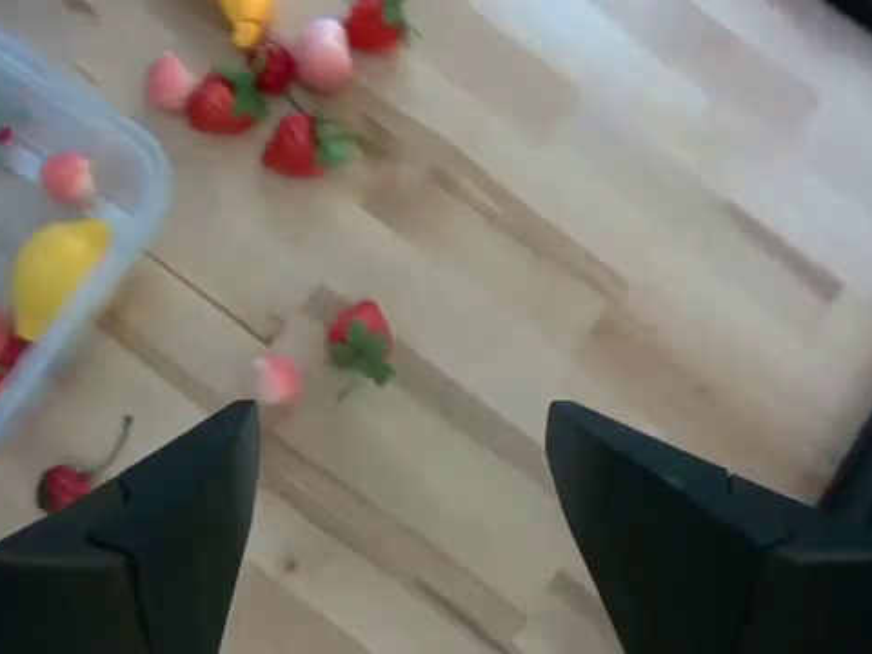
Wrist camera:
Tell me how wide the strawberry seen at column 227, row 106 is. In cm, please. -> Around 3.8 centimeters across.
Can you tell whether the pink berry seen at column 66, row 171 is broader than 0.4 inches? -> Yes.
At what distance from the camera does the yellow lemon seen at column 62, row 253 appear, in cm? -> It's roughly 26.0 centimeters from the lens.
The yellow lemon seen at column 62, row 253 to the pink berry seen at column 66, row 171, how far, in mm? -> Roughly 47 millimeters in a straight line.
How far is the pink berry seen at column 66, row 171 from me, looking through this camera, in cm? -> About 27.9 centimeters from the camera.
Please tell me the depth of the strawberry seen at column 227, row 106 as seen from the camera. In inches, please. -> It's about 11.3 inches away.
